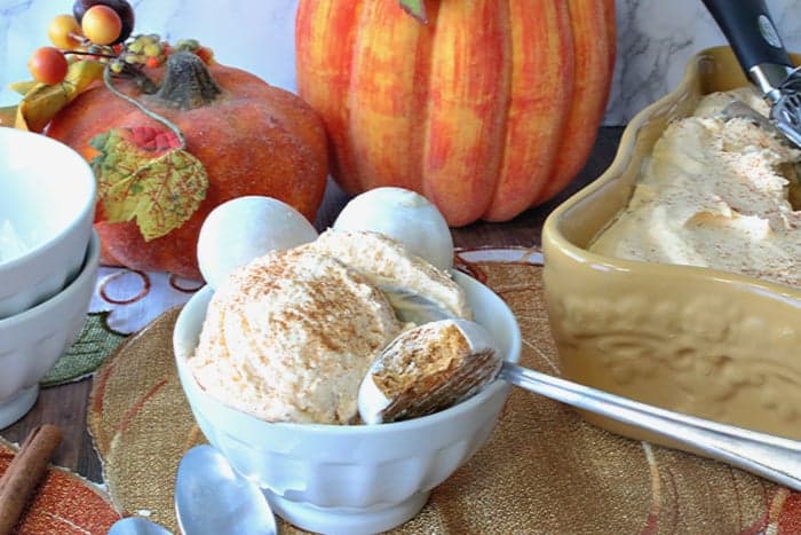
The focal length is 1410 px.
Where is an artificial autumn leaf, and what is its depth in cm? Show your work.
Location: (148, 179)
Edge pixels: (93, 138), (192, 213)
Span in pixels = √((192 - 93)² + (213 - 138)²) = 124 px
Actual span ≈ 5.9 cm
Depth = focal length × actual span / span in pixels = 1410 × 5.9 / 124 = 67.1 cm
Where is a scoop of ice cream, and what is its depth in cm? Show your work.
Location: (292, 338)
Edge pixels: (191, 368), (390, 306)
Span in pixels = √((390 - 191)² + (368 - 306)²) = 208 px
Actual span ≈ 7.5 cm
Depth = focal length × actual span / span in pixels = 1410 × 7.5 / 208 = 50.8 cm
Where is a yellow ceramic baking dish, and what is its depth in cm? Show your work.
Location: (669, 305)
Edge pixels: (625, 130), (724, 422)
Span in pixels = √((724 - 625)² + (422 - 130)²) = 308 px
Actual span ≈ 12.1 cm
Depth = focal length × actual span / span in pixels = 1410 × 12.1 / 308 = 55.4 cm
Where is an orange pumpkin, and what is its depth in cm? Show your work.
Location: (214, 135)
Edge pixels: (47, 133), (324, 138)
Span in pixels = √((324 - 47)² + (138 - 133)²) = 277 px
Actual span ≈ 13.8 cm
Depth = focal length × actual span / span in pixels = 1410 × 13.8 / 277 = 70.2 cm
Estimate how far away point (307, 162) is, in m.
0.714
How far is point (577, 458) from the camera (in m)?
0.580
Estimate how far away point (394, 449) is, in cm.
49.3
